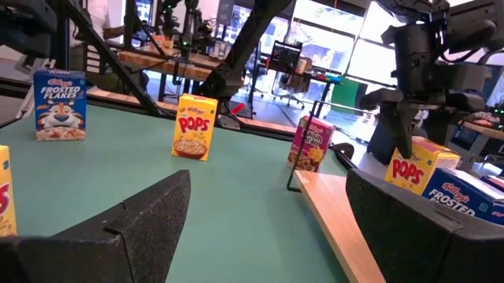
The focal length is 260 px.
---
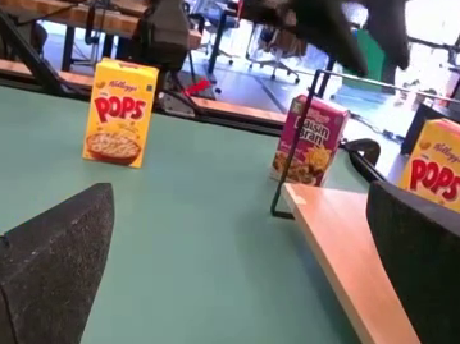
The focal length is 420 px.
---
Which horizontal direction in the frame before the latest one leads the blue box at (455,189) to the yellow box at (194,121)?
Left
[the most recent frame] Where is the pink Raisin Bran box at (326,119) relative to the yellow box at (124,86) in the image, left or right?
Right
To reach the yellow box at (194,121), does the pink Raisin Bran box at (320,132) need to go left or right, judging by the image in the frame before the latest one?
Left
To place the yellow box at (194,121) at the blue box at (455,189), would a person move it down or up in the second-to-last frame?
Down
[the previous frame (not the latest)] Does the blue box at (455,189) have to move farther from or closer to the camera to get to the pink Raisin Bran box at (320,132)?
Farther
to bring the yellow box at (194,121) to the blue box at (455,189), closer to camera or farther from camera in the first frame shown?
Closer
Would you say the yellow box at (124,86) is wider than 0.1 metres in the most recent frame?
No
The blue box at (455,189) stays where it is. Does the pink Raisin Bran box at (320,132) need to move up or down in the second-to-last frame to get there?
Down
